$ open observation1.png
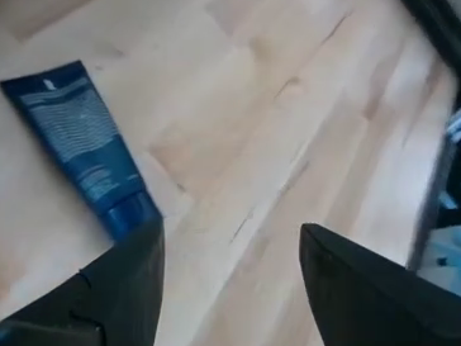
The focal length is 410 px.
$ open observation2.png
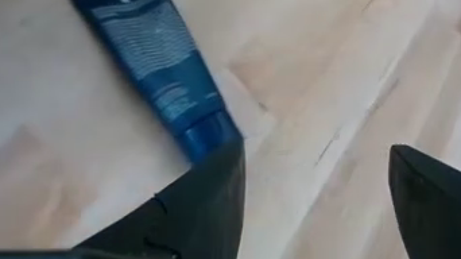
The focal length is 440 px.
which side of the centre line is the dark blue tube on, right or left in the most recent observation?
Left
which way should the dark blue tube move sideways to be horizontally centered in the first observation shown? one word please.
Right
